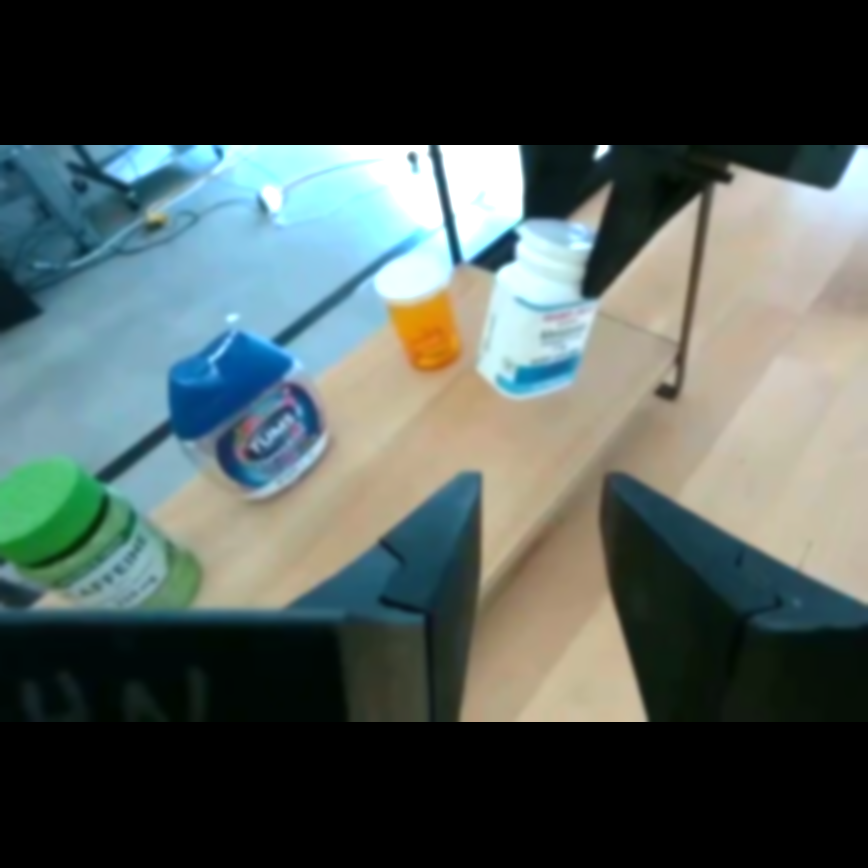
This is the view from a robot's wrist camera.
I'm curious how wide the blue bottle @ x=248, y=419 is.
6.6 cm
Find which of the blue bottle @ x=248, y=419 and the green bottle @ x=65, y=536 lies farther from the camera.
the blue bottle
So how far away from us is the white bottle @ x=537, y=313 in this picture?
27.5 cm
